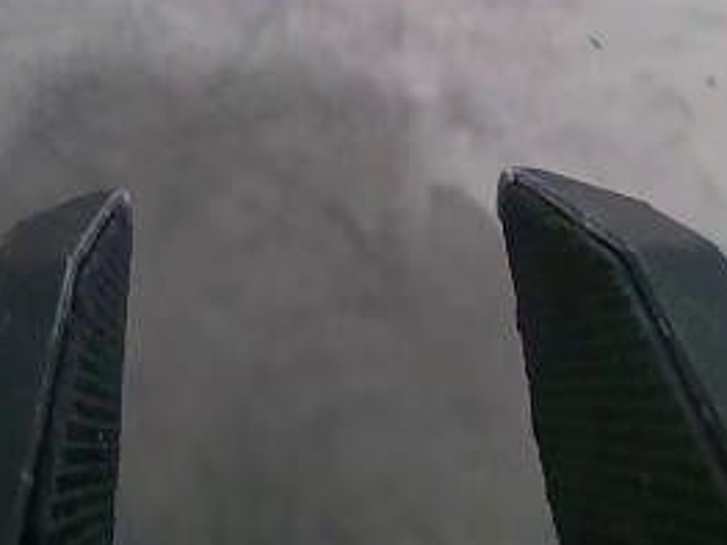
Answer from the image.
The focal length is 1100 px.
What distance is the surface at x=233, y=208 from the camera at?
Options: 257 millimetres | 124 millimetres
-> 124 millimetres
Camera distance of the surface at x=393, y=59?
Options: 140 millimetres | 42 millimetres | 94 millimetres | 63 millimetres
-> 140 millimetres
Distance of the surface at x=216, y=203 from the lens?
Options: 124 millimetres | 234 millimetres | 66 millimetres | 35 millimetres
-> 124 millimetres
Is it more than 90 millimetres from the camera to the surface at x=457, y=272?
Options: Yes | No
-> Yes
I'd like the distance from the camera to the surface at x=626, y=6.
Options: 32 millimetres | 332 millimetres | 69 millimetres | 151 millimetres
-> 151 millimetres
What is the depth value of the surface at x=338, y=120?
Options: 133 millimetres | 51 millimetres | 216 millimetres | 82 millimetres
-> 133 millimetres
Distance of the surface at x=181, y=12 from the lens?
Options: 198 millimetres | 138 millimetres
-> 138 millimetres
